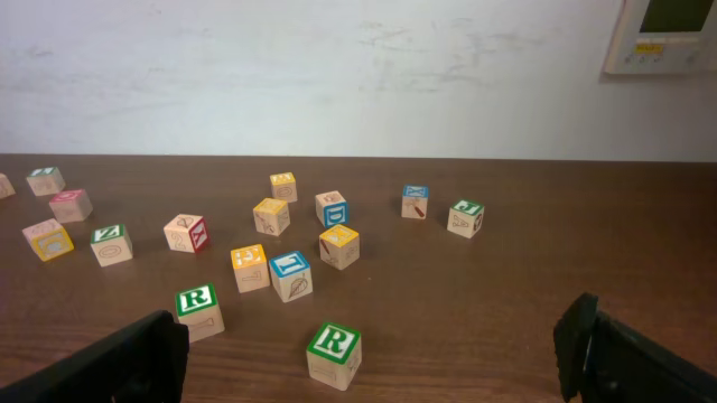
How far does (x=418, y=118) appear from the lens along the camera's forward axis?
593mm

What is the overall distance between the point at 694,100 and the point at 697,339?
0.444 m

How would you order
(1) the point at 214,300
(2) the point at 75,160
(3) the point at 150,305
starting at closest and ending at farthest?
(1) the point at 214,300, (3) the point at 150,305, (2) the point at 75,160

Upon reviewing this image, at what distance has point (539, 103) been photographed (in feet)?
1.870

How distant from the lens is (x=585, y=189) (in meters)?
0.521

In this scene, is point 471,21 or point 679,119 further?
point 679,119

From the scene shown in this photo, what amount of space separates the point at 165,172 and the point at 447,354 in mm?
516

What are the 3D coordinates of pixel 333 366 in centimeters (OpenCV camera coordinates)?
(-1.5, 11.4, 24.8)

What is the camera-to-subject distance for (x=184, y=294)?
0.303 metres

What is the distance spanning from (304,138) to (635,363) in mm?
588

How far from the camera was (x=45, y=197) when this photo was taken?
0.521 meters

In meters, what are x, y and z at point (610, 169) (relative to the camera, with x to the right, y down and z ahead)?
(0.407, -0.049, 0.576)

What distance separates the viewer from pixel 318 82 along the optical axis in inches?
22.58

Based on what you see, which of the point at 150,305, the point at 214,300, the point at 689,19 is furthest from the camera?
the point at 689,19

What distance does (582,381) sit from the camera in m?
0.084

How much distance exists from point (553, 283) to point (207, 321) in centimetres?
32.0

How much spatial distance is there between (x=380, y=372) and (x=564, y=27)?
1.729 feet

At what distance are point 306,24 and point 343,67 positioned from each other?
0.267 feet

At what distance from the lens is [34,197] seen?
0.522 metres

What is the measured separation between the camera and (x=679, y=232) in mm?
426

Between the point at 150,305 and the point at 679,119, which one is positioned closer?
the point at 150,305

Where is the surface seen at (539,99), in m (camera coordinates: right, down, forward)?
(0.288, -0.158, 0.566)

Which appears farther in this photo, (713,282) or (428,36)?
(428,36)
